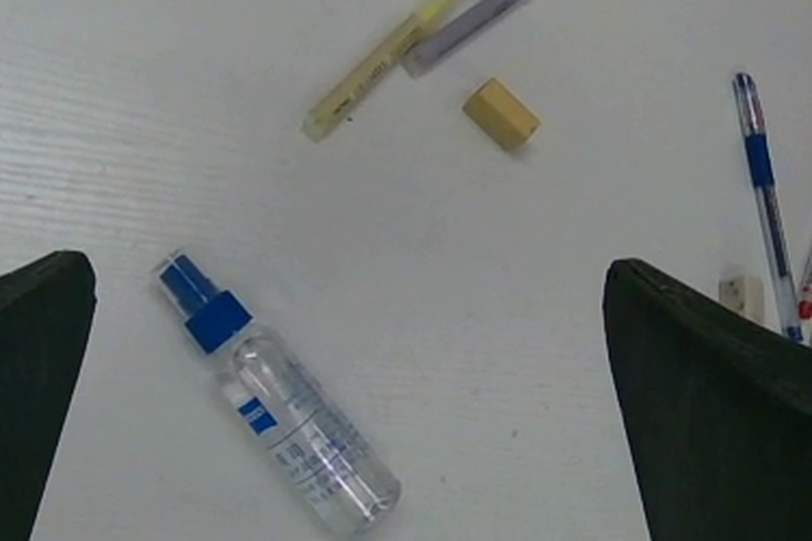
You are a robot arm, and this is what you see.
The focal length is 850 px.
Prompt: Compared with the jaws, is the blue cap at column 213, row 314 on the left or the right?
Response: left

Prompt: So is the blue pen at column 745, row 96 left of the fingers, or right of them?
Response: right

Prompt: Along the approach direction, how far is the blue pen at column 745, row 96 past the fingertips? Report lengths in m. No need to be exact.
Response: 0.25 meters

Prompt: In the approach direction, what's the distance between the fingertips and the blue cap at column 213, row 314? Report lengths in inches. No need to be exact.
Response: 3 inches

